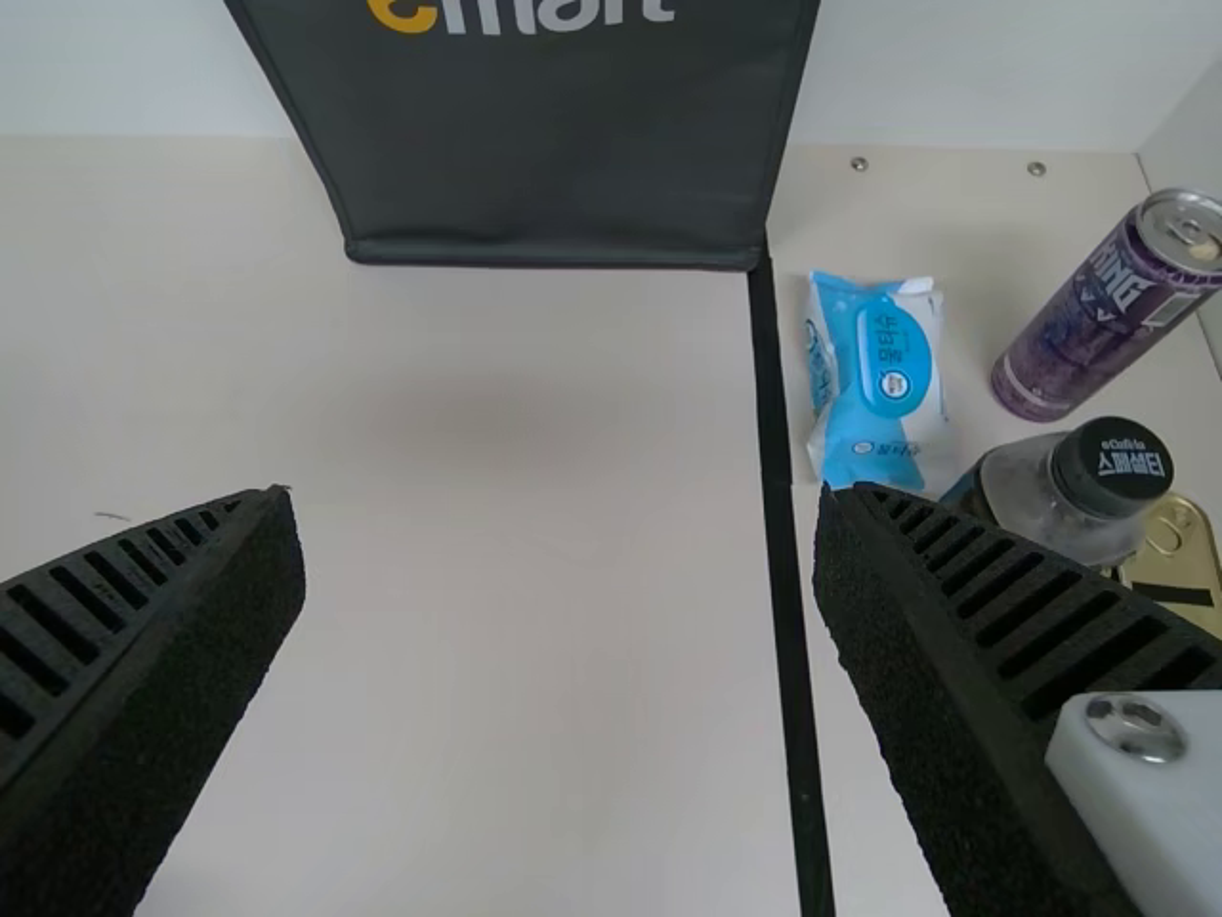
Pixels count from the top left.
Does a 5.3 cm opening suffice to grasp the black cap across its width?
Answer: yes
